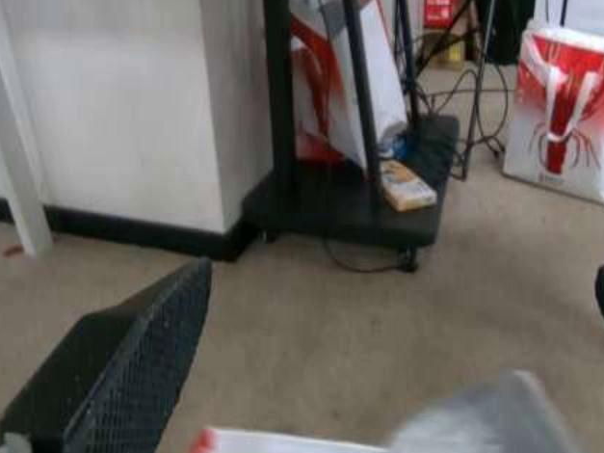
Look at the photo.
Question: the camera and the point at [361, 190] more than 20 inches apart?
Answer: Yes.

Question: the camera and the point at [37, 97] more than 30 inches apart?
Answer: Yes.

Question: what depth is the point at [590, 106] at
Answer in inches.
Answer: 41.9

